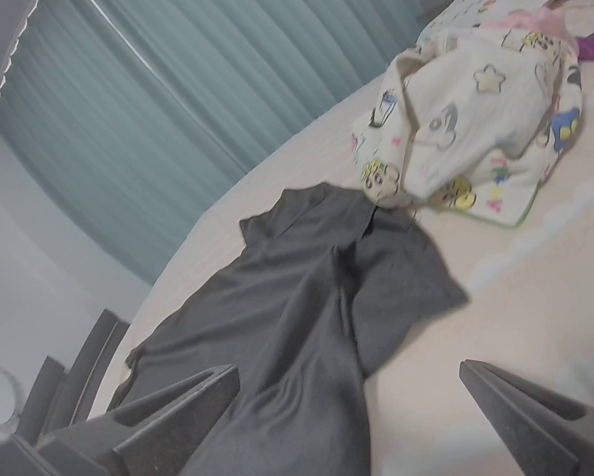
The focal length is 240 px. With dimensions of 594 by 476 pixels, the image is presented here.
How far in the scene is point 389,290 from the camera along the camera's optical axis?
0.487 ft

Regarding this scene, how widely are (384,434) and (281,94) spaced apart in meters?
1.664

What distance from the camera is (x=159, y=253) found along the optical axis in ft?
7.256

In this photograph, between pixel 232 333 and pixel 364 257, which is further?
pixel 232 333

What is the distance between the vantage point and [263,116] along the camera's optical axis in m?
1.495

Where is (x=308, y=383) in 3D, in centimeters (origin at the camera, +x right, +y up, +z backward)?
(0.4, -9.0, -13.7)

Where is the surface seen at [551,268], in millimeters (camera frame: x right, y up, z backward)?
(128, -15, -81)

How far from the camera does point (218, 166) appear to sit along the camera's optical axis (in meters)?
1.704

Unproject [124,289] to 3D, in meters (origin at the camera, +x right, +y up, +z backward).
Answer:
(-1.762, -0.485, -2.202)

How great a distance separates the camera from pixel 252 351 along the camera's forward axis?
0.205 m

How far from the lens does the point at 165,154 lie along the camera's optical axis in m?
1.666

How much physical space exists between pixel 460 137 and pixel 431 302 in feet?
0.351

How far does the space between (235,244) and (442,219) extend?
0.389 metres

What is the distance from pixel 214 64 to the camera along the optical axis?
131.8cm

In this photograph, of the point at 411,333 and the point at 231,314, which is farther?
the point at 231,314

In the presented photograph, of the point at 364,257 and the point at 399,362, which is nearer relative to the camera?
the point at 399,362

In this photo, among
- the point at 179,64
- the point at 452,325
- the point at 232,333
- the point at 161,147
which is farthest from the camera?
the point at 161,147

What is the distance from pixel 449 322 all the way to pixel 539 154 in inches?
5.01

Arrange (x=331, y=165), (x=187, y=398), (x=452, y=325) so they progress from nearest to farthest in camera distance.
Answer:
(x=187, y=398)
(x=452, y=325)
(x=331, y=165)

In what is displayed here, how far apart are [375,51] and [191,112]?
1.236 meters

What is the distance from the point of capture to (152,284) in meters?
2.464

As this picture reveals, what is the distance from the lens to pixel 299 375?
14.9cm

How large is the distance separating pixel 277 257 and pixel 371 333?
0.172m
